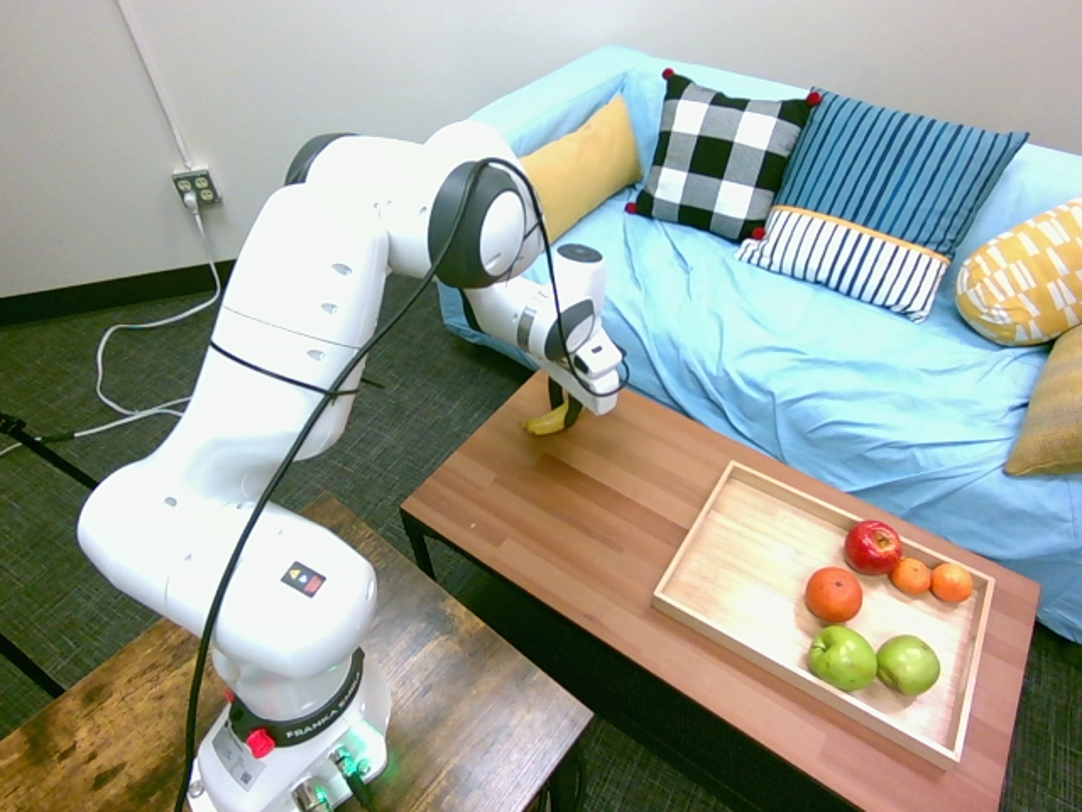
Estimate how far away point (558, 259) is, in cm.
97.2
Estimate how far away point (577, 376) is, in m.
1.104
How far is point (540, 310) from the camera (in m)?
0.938
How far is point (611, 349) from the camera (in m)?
1.063
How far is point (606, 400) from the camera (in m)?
1.079
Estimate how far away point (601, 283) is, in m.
0.989
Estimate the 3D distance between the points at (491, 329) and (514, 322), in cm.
4.3
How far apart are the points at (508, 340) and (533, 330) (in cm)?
5.3
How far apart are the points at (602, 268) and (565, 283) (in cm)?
6.8
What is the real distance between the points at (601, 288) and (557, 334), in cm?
11.9
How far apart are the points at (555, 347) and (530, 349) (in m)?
0.045
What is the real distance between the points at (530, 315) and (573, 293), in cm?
7.0
